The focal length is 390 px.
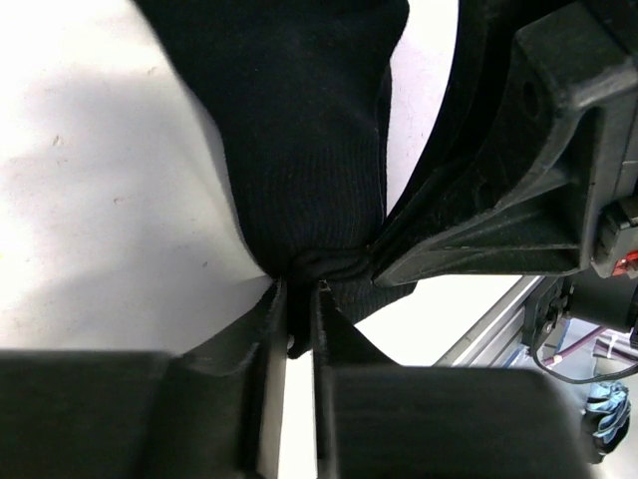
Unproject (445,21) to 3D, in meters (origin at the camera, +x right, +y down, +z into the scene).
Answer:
(0.062, -0.107, 0.188)

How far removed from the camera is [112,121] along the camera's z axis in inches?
4.00

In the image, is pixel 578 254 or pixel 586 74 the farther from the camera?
pixel 578 254

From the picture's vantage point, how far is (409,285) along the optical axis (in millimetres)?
190

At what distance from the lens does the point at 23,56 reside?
0.286 feet

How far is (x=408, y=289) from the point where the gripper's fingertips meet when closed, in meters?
0.065

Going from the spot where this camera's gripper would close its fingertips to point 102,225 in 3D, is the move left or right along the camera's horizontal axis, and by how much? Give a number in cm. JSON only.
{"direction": "left", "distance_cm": 5.3}

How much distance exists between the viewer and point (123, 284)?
0.113 meters

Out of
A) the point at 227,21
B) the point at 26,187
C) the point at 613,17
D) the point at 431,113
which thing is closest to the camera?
the point at 613,17

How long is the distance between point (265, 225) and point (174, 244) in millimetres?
32

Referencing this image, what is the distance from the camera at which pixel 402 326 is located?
0.741ft

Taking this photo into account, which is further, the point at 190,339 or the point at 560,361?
the point at 560,361

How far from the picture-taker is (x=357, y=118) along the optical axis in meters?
0.147

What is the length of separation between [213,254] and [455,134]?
85 mm

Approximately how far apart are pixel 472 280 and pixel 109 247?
0.786 feet

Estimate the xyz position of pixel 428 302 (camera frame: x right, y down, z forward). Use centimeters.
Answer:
(6.8, 3.7, 24.0)

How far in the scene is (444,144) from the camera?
11.9cm

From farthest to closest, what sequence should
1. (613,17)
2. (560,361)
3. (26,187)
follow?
(560,361)
(26,187)
(613,17)

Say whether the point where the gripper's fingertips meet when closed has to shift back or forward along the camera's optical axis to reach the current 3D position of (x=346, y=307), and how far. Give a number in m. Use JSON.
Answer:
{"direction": "forward", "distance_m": 0.020}

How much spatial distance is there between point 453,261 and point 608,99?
0.301ft

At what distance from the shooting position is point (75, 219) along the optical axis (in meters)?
0.101

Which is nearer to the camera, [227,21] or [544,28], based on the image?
[544,28]

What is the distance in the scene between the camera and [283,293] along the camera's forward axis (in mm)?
135

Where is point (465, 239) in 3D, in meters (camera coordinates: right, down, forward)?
(0.050, -0.001, 0.132)

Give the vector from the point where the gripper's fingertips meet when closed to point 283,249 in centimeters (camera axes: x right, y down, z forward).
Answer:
(-0.7, -1.5, -0.5)

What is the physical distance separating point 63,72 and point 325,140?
8.0 cm

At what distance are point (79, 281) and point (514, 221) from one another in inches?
5.21
